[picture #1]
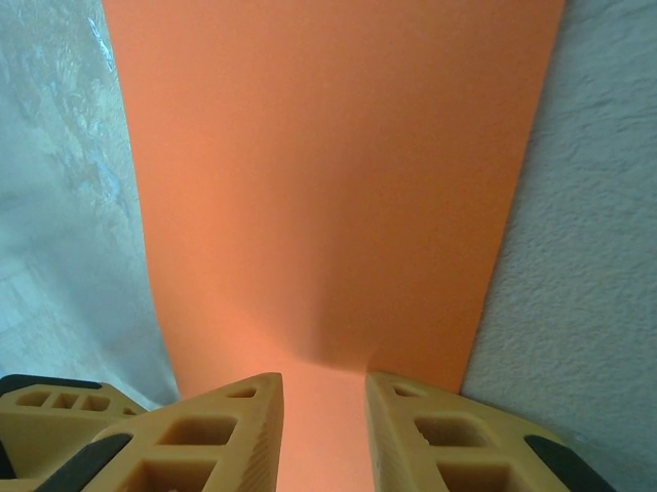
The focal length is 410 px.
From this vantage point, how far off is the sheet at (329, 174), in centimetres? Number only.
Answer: 7.4
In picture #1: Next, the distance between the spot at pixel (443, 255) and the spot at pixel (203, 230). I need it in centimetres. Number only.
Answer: 6.5
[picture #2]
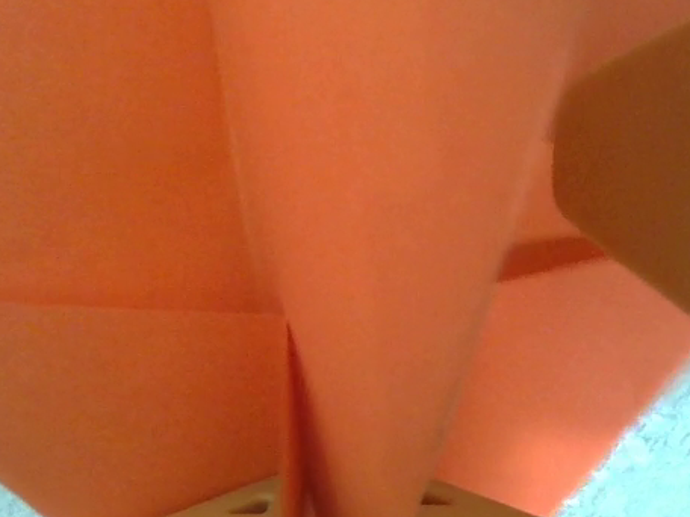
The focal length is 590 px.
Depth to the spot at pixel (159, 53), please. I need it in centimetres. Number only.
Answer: 7.5
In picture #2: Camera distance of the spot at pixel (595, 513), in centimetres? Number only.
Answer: 11.4
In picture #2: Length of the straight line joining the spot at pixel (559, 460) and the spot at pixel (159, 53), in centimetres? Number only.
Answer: 9.4
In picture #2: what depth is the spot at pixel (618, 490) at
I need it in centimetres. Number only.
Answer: 11.3
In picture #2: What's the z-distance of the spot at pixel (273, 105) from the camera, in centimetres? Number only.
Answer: 6.8
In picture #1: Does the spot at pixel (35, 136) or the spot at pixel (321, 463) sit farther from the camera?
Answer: spot at pixel (35, 136)
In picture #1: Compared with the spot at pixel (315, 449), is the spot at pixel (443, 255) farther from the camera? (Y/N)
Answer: N.
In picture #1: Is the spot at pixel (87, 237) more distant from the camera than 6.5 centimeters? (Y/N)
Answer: Y.
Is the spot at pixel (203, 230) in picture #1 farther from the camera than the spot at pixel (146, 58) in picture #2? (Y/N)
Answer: Y.
